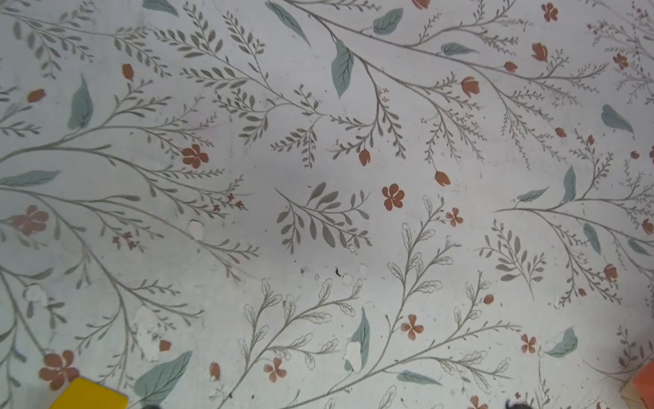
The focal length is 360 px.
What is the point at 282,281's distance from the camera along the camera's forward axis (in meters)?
0.21

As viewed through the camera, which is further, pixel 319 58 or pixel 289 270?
pixel 319 58

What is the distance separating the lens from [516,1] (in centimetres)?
29.8

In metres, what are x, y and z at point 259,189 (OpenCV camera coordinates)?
(-0.042, -0.008, 0.226)

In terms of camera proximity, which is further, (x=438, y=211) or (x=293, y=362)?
(x=438, y=211)

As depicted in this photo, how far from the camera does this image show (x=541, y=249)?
0.25 meters

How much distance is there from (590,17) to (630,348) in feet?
0.84

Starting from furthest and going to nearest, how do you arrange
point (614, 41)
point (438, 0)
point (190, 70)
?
point (614, 41), point (438, 0), point (190, 70)

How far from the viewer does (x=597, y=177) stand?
273mm

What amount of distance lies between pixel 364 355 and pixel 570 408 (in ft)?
0.48

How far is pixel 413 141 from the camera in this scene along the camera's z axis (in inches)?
9.91

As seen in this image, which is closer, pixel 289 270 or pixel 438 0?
pixel 289 270

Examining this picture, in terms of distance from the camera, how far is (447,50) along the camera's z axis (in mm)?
274

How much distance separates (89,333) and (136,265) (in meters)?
0.04

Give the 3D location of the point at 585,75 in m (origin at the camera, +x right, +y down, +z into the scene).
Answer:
(0.215, -0.100, 0.293)

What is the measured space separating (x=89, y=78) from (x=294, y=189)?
0.14 metres

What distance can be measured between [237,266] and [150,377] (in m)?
0.07

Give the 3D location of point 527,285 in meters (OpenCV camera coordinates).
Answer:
(0.139, 0.053, 0.242)

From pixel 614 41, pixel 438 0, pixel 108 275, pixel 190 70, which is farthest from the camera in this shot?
pixel 614 41

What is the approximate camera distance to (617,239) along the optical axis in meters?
0.26

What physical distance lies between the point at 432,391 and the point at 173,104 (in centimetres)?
23.1

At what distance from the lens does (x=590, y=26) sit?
0.31 metres

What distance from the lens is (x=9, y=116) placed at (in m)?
0.21
